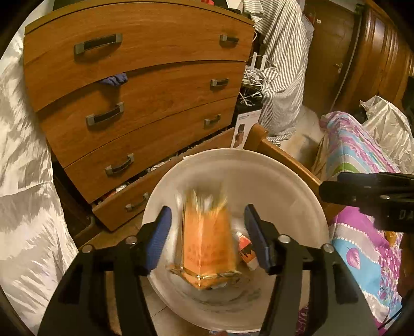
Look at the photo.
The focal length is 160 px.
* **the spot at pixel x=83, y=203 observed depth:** 18.0 inches
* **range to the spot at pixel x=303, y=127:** 60.5 inches
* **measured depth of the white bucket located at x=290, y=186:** 9.1 inches
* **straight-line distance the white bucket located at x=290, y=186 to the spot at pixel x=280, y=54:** 43.8 inches
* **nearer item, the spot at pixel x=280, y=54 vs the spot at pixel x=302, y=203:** The spot at pixel x=302, y=203
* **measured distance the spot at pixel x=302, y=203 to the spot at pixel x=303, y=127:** 67.6 inches
